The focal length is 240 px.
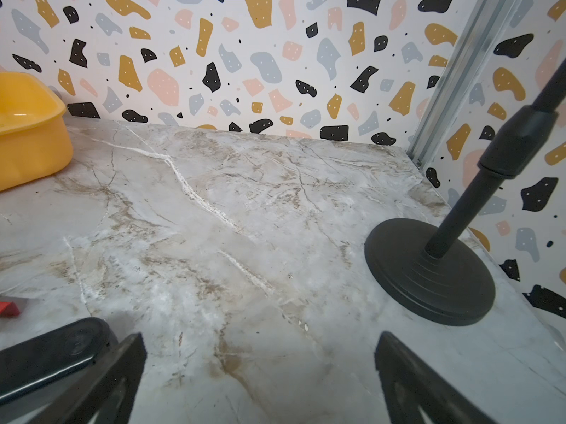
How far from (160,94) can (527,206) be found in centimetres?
58.5

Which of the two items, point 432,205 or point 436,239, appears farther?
point 432,205

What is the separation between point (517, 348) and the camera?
215 mm

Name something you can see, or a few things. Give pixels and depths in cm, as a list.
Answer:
- black stand (429, 271): 23.5 cm

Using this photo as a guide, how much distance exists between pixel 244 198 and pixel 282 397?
20.3cm

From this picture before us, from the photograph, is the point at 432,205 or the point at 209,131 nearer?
the point at 432,205

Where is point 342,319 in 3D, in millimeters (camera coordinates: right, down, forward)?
(49, 85, 208)

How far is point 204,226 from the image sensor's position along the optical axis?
262 mm

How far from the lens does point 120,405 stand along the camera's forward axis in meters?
0.077

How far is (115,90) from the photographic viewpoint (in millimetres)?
421

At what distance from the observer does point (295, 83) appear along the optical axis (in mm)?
429

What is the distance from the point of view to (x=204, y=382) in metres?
0.159

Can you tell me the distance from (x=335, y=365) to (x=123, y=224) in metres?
0.242

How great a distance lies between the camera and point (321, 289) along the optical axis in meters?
0.226

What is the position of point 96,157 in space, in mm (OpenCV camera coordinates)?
(-281, -77, 333)

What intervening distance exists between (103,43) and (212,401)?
520 mm

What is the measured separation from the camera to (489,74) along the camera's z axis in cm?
38.8

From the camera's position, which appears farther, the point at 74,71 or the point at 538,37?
the point at 74,71
